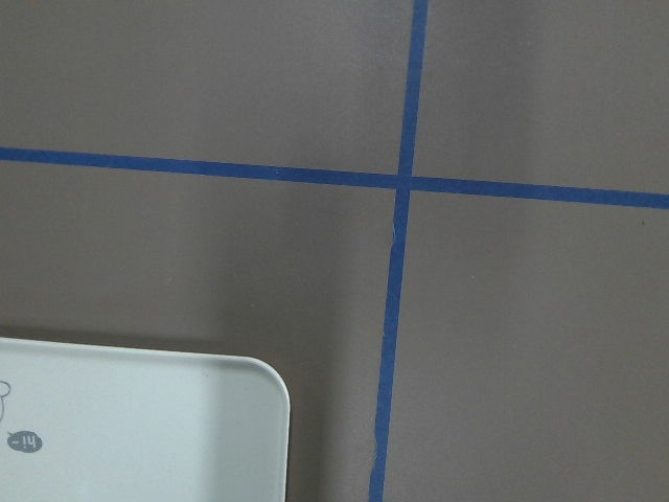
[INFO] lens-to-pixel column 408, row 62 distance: 348 millimeters
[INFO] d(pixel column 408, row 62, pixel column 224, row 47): 137 millimeters
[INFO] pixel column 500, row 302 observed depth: 340 millimeters
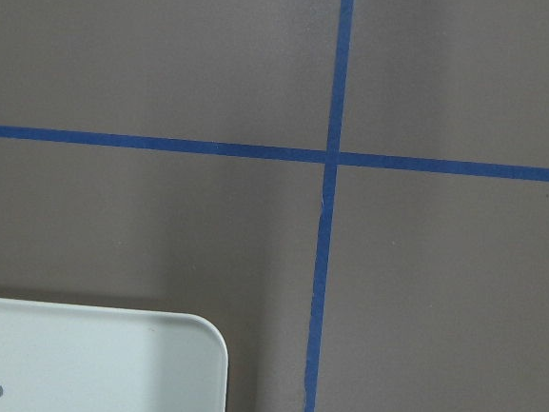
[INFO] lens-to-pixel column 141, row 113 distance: 363 millimeters
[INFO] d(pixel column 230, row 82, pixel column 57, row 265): 211 millimeters
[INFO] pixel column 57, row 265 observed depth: 364 millimeters
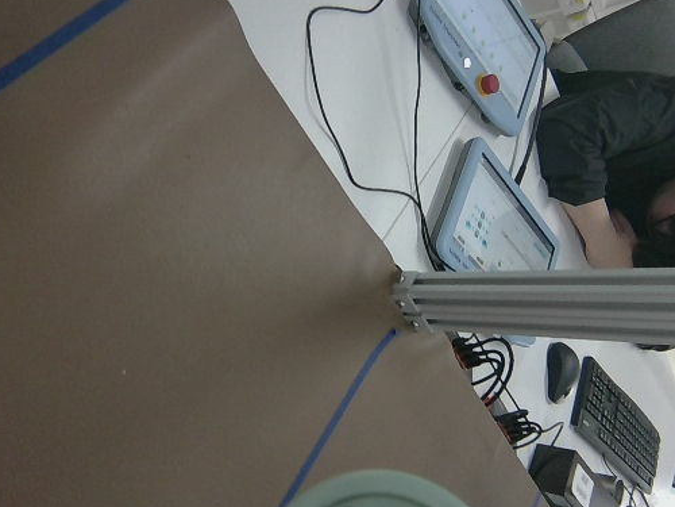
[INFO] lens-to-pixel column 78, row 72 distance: 427 millimeters
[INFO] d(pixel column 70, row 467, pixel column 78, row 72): 266 millimeters
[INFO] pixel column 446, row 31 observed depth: 893 millimeters
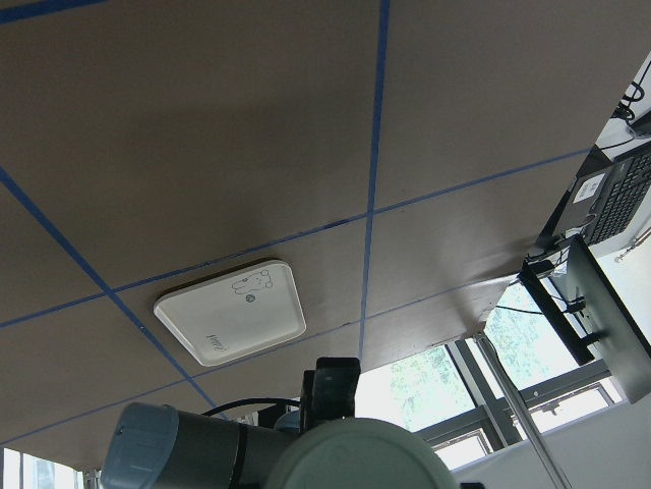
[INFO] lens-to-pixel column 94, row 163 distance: 485 millimeters
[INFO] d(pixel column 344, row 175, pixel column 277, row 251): 169 millimeters
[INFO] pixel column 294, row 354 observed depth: 1095 millimeters
